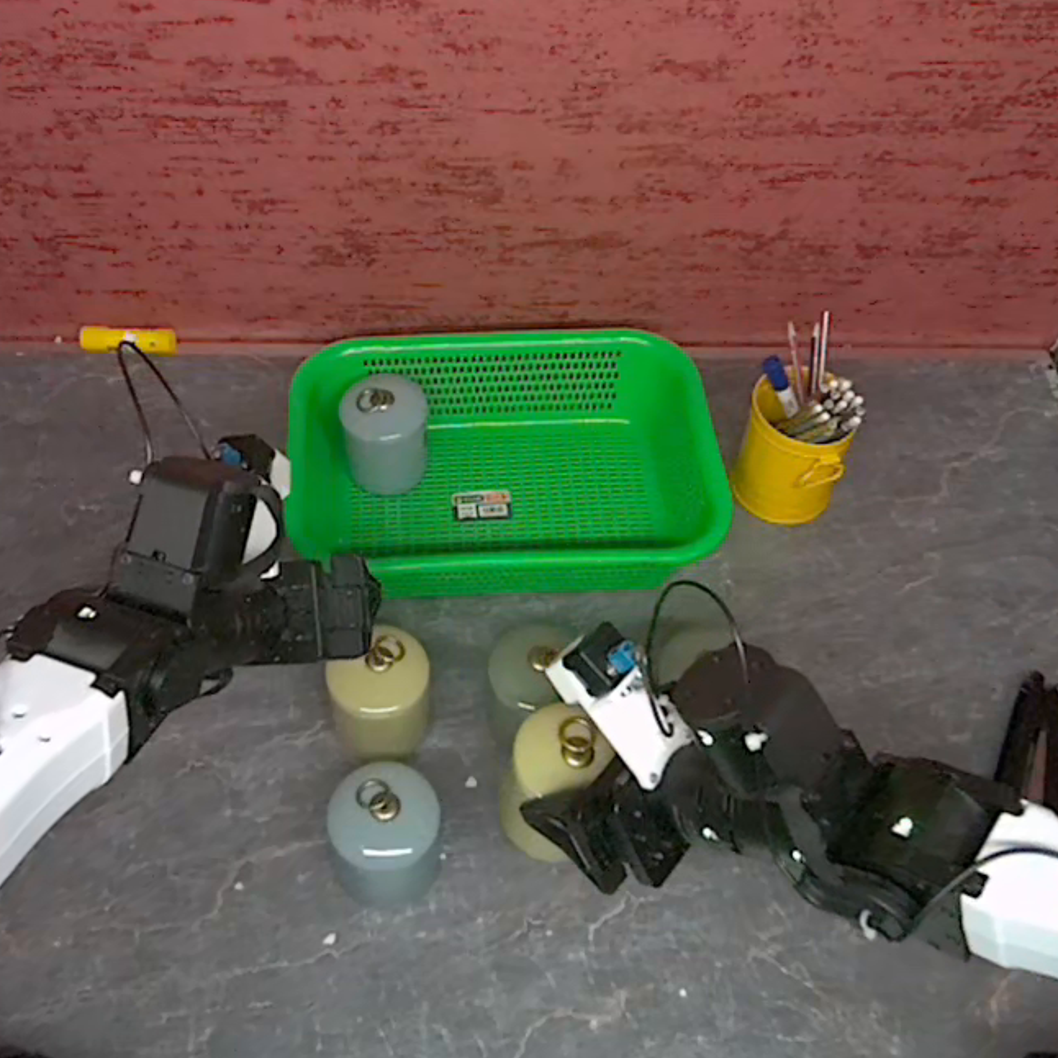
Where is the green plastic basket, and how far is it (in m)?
(562, 462), 1.144 m
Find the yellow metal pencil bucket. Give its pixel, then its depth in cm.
(786, 477), 104.8 cm
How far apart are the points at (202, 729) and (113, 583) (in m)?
0.353
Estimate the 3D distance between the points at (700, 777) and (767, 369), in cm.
48.4
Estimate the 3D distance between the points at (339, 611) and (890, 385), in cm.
71.1
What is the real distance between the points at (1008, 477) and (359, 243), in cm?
67.0
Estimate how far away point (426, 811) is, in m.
0.835
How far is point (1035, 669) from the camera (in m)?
0.995
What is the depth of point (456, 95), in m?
1.035
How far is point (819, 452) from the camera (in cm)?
101.9
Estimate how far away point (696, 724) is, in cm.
60.4
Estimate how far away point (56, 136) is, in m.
1.073
